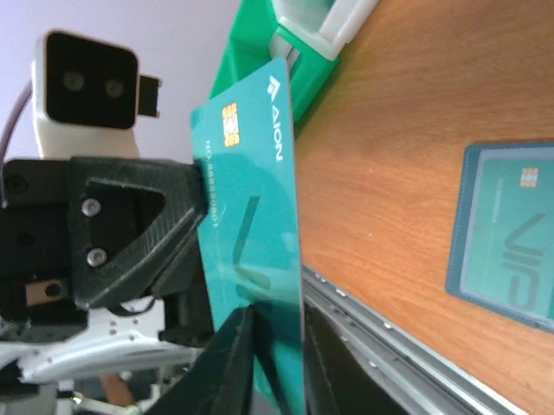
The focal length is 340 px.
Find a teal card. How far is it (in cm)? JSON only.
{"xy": [500, 267], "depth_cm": 20.2}
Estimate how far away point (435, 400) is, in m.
0.250
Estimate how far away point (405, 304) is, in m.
0.278
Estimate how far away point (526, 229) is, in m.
0.190
